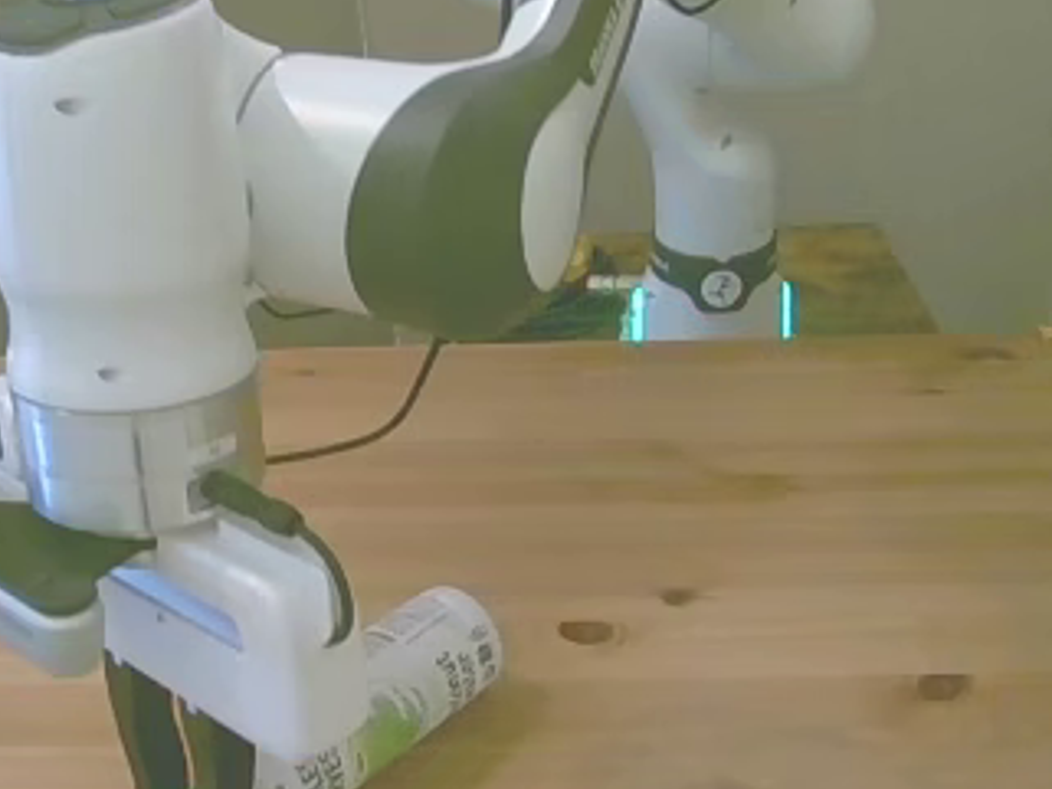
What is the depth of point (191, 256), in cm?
42.3
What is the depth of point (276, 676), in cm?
44.0
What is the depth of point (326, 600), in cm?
43.6
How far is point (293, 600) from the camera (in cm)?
43.9
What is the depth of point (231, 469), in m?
0.465
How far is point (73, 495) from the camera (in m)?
0.448
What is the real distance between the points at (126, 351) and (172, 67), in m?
0.093
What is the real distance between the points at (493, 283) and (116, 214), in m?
0.128
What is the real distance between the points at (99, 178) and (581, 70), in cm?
19.4
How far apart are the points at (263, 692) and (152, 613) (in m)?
0.066
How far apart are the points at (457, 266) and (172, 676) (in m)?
0.191
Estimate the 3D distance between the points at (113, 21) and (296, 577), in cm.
18.7
